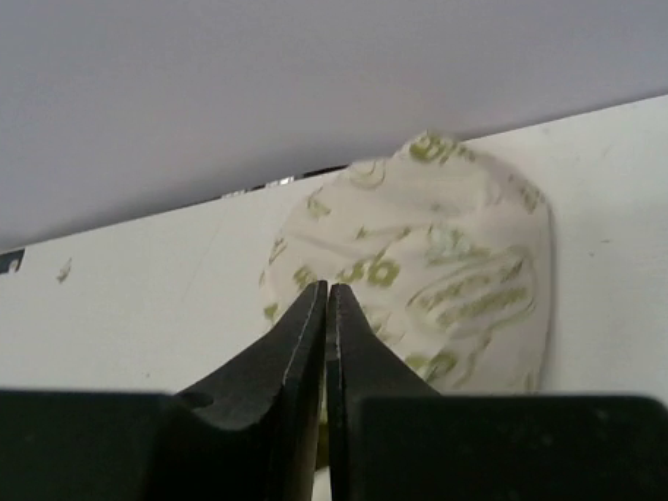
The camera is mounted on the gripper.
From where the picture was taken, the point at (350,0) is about 27.2cm away.
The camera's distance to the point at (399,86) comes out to 33.6cm.
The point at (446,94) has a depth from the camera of 33.5cm.
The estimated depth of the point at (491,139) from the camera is 36.0cm.
